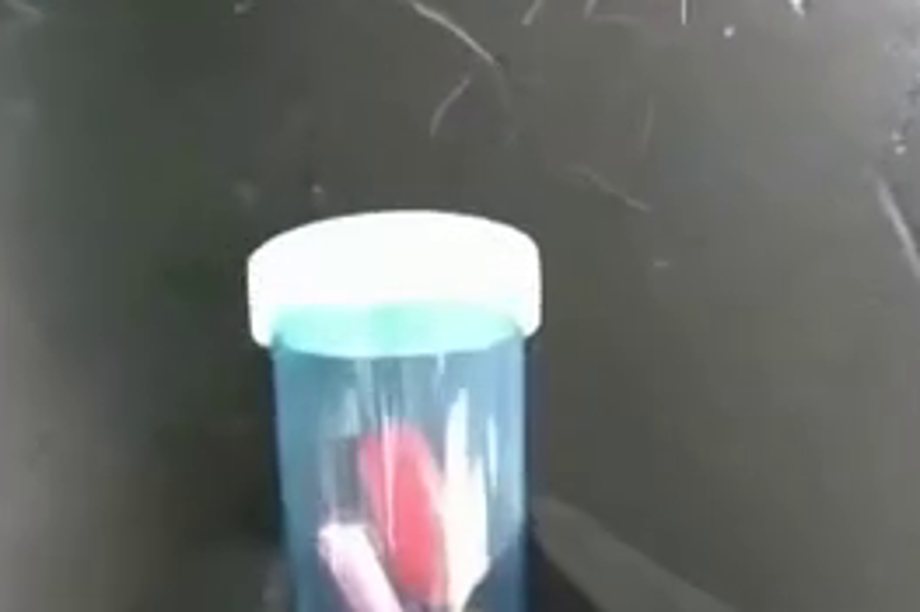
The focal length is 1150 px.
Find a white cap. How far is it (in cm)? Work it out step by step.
Pixel: (376, 257)
Opposite edges: (248, 281), (542, 269)
Span in pixels = sqrt((542 - 248)^2 + (281 - 269)^2) = 294 px
Physical span: about 2.5 cm
Distance = focal length * physical span / span in pixels = 1150 * 2.5 / 294 = 9.8 cm
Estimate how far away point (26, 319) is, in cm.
10.8
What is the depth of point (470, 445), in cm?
9.1
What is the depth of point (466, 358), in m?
0.09
